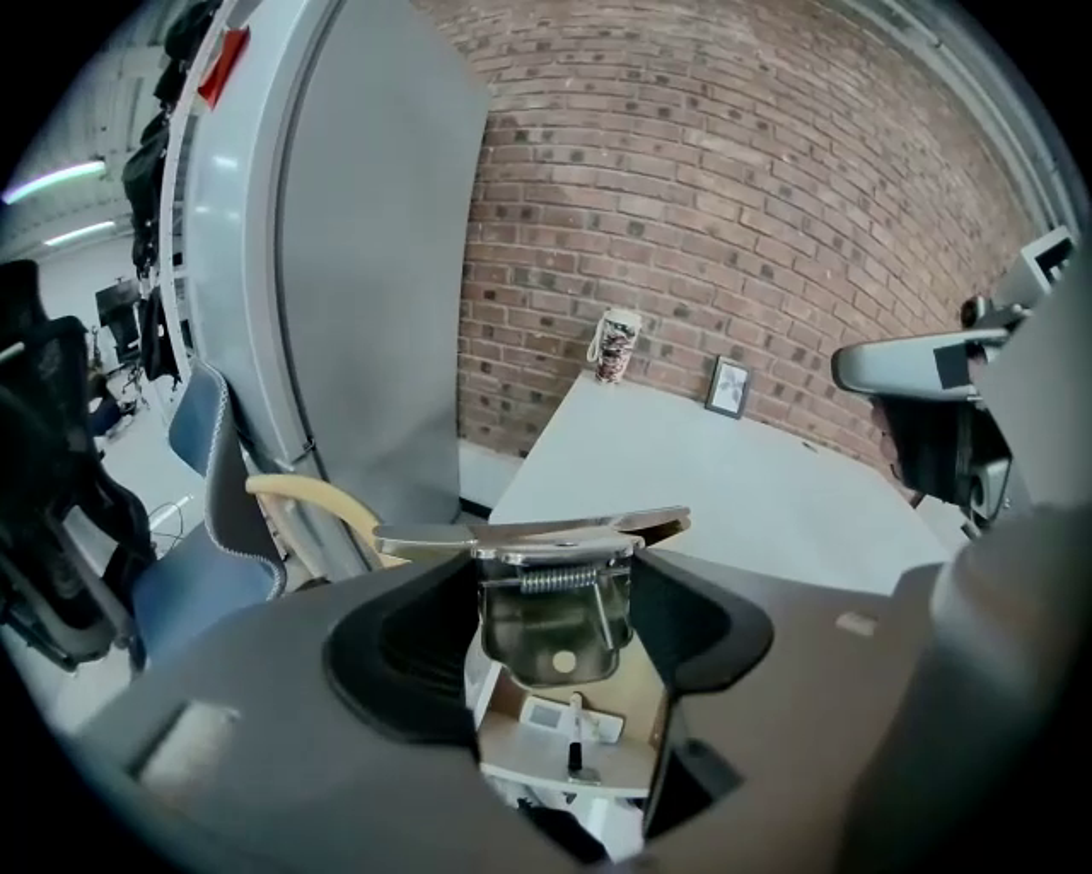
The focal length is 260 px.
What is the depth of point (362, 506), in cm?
27.6
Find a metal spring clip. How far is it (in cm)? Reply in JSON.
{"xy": [546, 623], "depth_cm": 7.7}
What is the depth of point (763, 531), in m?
0.289
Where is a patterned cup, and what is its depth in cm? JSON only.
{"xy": [616, 345], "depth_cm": 57.4}
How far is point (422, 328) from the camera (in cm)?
55.3
